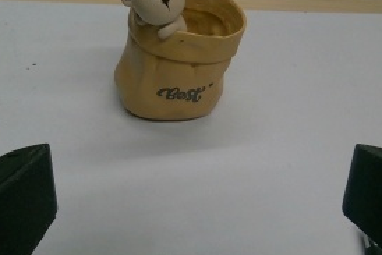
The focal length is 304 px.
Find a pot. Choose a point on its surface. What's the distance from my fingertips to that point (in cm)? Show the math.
Where the fingertips would meet: at (205, 172), depth ≈ 11.4 cm
Pot: at (181, 56), depth ≈ 19.0 cm
Forward = object depth - fingertip depth = 19.0 - 11.4 = 7.6 cm
Right of the fingertips ≈ -0.8 cm
Down from the fingertips ≈ -6.7 cm
Straight-line distance = sqrt(forward^2 + right^2 + down^2) = sqrt(7.6^2 + (-0.8)^2 + (-6.7)^2) = 10.2 cm
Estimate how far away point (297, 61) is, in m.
0.328
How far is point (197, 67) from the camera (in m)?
0.200
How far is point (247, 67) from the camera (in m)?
0.304
